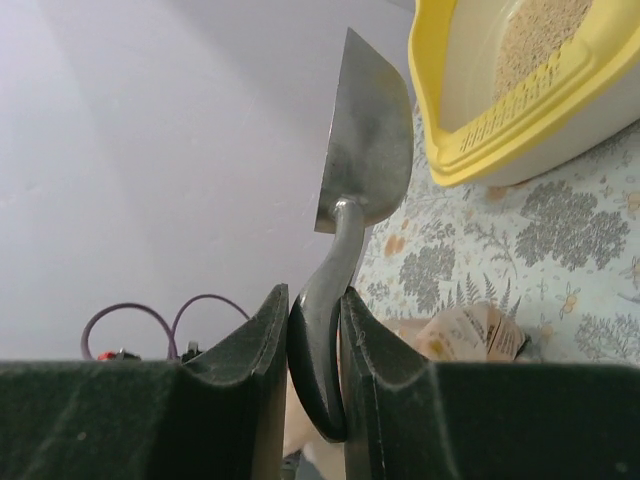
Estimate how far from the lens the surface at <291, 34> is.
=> 32.3in
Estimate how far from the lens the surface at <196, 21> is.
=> 30.7in
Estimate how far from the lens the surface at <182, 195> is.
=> 31.9in
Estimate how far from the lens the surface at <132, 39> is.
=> 29.9in
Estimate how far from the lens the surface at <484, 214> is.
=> 19.3in
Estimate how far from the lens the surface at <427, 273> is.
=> 22.9in
